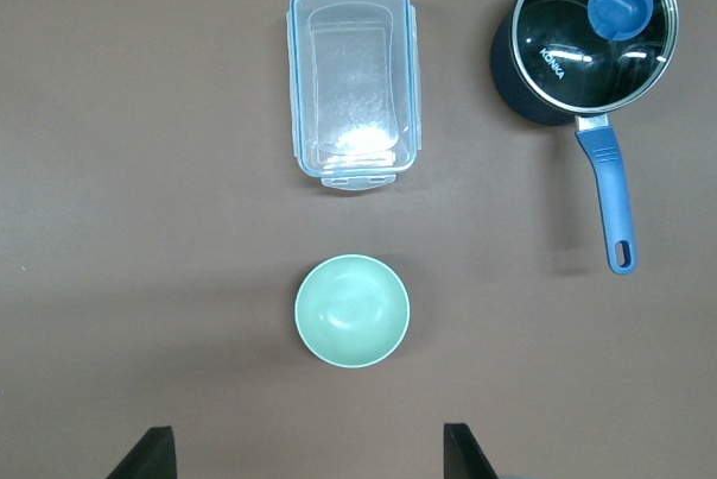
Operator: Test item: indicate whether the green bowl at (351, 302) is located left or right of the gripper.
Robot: right
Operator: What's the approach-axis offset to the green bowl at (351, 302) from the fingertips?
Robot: about 41.4 centimeters
